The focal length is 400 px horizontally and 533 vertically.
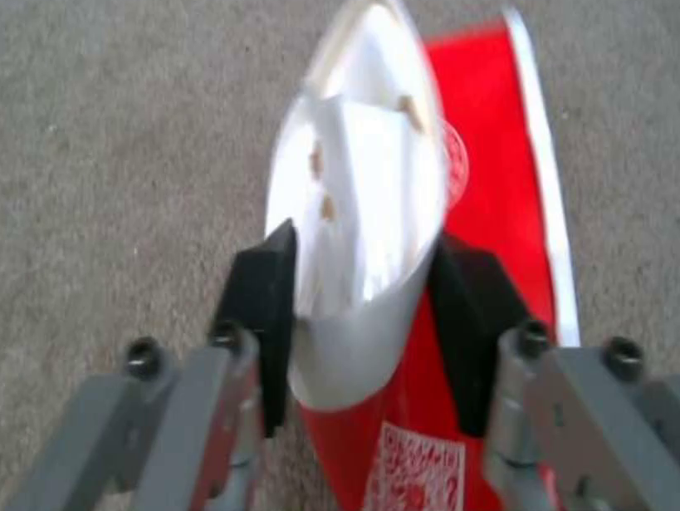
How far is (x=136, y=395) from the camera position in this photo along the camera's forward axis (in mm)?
73

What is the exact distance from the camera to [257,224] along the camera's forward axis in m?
0.175

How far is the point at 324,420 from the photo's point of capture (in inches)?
4.92

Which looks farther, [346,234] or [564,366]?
[346,234]

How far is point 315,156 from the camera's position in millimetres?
125

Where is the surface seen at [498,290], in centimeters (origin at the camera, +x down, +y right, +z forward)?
(0.6, 3.8, 9.8)

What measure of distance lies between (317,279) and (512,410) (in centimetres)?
5.6

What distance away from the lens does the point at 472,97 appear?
0.155 metres

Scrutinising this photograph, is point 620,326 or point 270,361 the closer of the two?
point 270,361

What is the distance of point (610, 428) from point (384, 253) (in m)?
0.060

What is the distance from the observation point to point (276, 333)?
0.293ft

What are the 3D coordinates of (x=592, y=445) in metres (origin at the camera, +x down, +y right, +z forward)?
(0.023, 0.040, 0.066)

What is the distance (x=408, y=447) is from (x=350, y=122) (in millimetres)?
74

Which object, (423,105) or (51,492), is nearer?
(51,492)

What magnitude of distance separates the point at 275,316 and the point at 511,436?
5.4cm

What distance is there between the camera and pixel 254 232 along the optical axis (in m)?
0.173

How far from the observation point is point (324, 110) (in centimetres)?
12.6

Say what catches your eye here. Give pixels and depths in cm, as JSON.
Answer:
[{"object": "red-and-white packet", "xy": [374, 197], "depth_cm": 11.6}]
